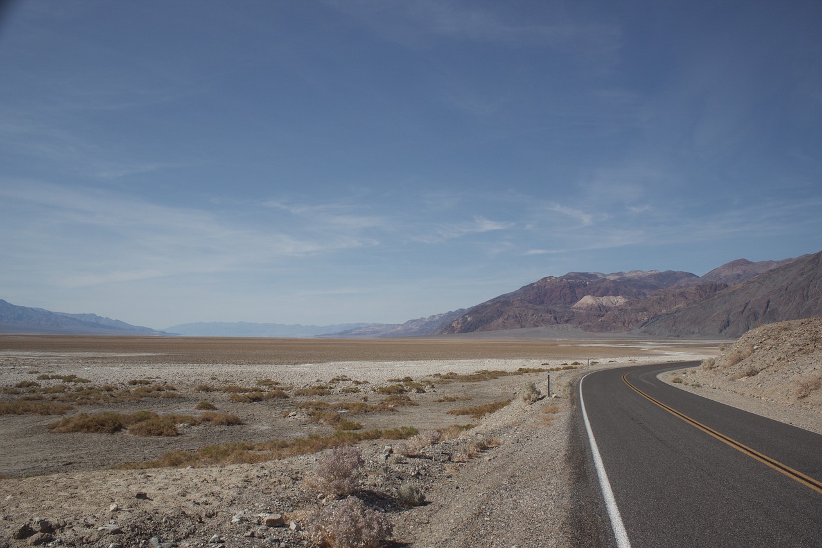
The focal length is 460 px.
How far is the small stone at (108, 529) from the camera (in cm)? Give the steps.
Endpoints: (98, 530), (121, 528)
Actual size ≈ 31.3 cm
Size in the image = √((121 − 98)² + (530 − 528)²) = 23 px
Depth = focal length × actual size ÷ size in the image = 460 × 31.3 ÷ 23 = 626.0 cm
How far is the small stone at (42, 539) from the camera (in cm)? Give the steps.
Endpoints: (27, 543), (52, 535)
Actual size ≈ 33.0 cm
Size in the image = √((52 − 27)² + (543 − 535)²) = 26 px
Depth = focal length × actual size ÷ size in the image = 460 × 33.0 ÷ 26 = 583.8 cm
